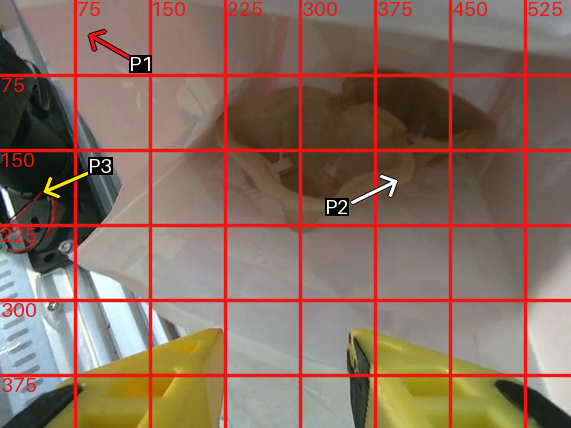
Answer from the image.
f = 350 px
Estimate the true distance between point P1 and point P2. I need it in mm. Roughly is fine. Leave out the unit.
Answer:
156
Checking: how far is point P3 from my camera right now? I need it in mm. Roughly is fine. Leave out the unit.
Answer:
312
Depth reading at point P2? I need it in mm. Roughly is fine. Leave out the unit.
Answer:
196
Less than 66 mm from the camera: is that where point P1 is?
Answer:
Nope
